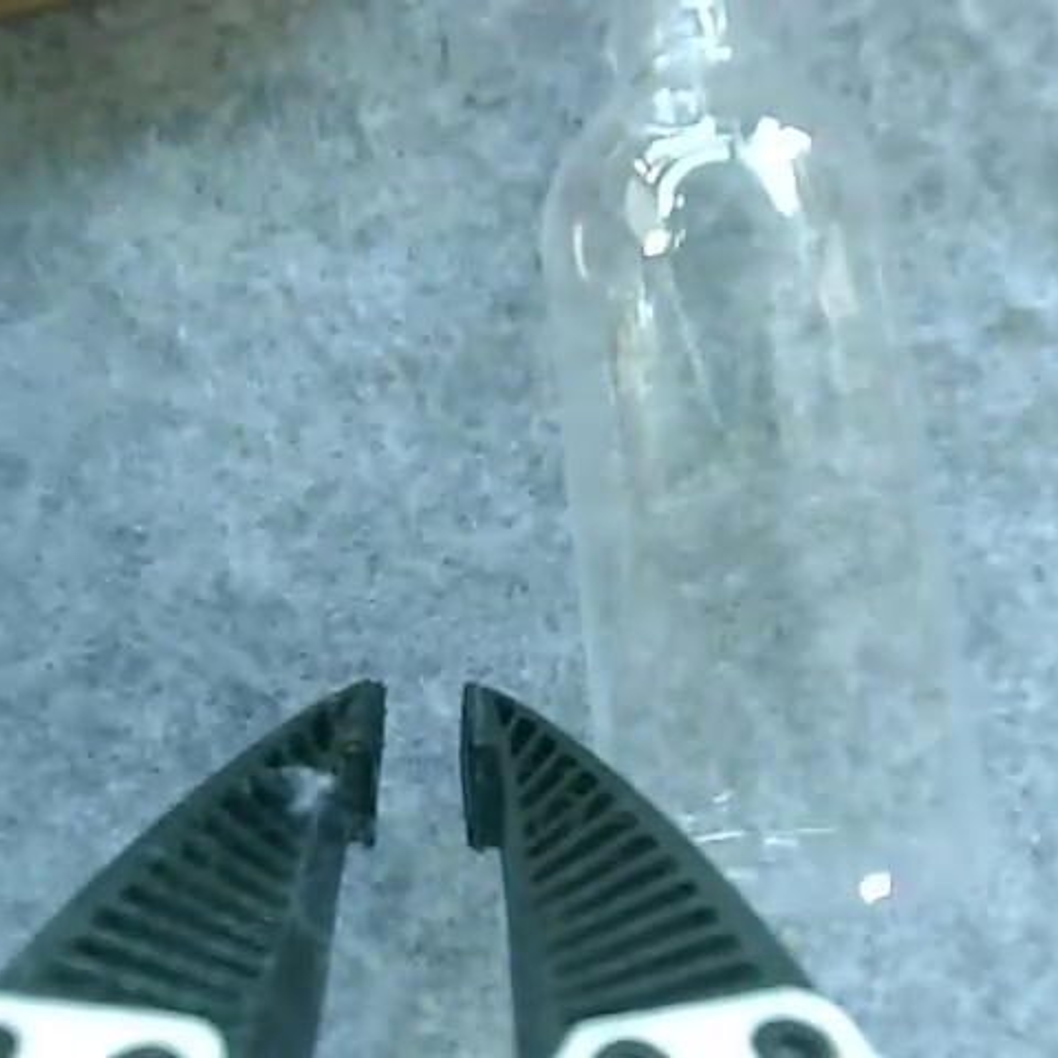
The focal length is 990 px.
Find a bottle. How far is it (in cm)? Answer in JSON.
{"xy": [770, 616], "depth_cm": 13.8}
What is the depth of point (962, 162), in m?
0.147
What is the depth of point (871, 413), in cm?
14.2
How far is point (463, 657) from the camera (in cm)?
13.7
